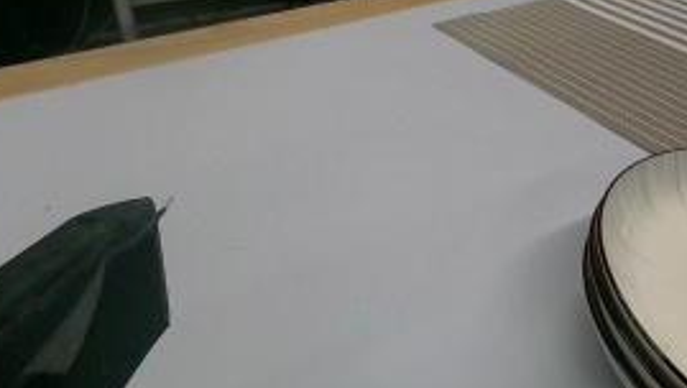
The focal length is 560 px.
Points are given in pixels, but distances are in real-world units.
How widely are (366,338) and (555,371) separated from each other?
78 millimetres

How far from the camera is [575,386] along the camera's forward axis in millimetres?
212

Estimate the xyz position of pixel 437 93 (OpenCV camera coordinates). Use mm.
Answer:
(67, -71, 389)

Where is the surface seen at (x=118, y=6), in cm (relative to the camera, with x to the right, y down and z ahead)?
(-61.1, -51.3, 155.2)

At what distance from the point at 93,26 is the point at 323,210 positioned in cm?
155.3

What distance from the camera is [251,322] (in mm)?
238

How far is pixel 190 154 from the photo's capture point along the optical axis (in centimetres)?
33.4

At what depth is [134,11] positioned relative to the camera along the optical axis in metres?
1.63

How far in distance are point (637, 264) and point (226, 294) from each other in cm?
18.2

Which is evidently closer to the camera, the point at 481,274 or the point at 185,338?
the point at 185,338

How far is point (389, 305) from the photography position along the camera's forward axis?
0.24 metres

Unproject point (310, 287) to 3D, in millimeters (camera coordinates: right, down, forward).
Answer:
(-15, 42, 254)

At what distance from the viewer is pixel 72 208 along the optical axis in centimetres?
29.7

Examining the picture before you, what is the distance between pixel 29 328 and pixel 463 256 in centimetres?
22.8

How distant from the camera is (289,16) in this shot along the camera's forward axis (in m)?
0.53

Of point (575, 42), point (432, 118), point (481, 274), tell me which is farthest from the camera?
point (575, 42)

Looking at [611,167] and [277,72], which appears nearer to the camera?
[611,167]

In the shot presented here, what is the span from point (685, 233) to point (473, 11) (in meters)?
0.32

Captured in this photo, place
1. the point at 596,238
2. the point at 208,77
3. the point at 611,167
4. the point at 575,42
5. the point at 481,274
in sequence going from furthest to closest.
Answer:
the point at 575,42
the point at 208,77
the point at 611,167
the point at 481,274
the point at 596,238

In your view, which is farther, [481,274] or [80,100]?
[80,100]

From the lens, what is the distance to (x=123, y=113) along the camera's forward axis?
36.9 cm

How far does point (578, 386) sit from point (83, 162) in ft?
0.93

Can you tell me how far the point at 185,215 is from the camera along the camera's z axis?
291 millimetres
